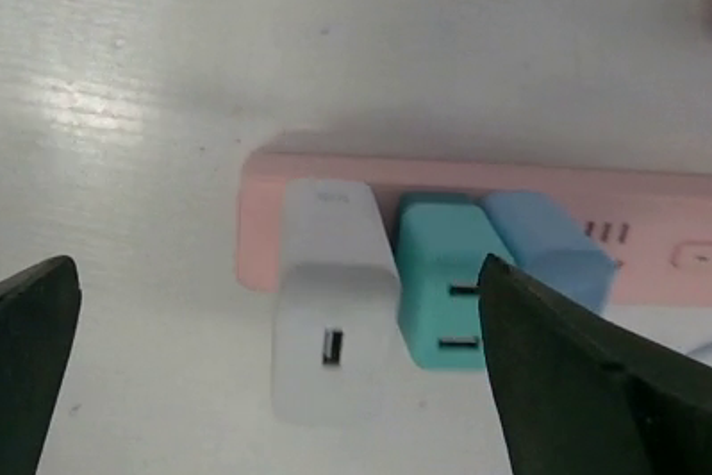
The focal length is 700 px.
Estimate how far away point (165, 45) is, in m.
0.235
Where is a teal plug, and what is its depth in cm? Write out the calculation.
Pixel: (447, 238)
Edge pixels: (455, 199), (455, 368)
Size in pixels = 368 - 199 = 169 px
Real size ≈ 5.4 cm
Distance = focal length * real size / size in pixels = 700 * 5.4 / 169 = 22.4 cm
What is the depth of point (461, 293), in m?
0.193
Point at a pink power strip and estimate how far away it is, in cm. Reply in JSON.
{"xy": [696, 238], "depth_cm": 24.4}
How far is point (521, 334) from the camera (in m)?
0.120
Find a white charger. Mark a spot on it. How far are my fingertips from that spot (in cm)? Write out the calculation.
Where the fingertips would meet: pixel (274, 276), depth ≈ 14.9 cm
White charger: pixel (339, 290), depth ≈ 17.9 cm
Ahead = object depth - fingertip depth = 17.9 - 14.9 = 3.0 cm
Right of the fingertips ≈ 1.5 cm
Down from the fingertips ≈ 0.7 cm
Total distance = sqrt(ahead^2 + right^2 + down^2) = sqrt(3.0^2 + 1.5^2 + 0.7^2) = 3.4 cm
